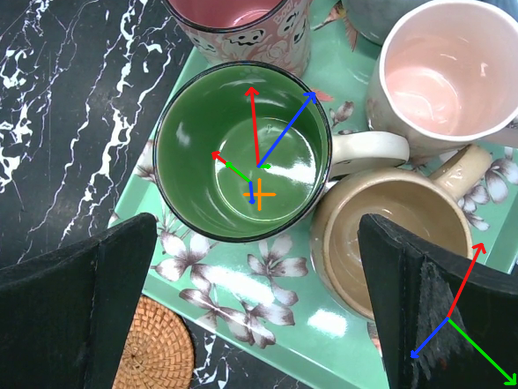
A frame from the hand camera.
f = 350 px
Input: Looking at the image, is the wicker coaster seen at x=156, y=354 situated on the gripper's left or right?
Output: Left
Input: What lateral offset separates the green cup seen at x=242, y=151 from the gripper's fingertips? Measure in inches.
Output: 0.7 inches to the left
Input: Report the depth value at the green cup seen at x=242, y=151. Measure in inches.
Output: About 11.4 inches
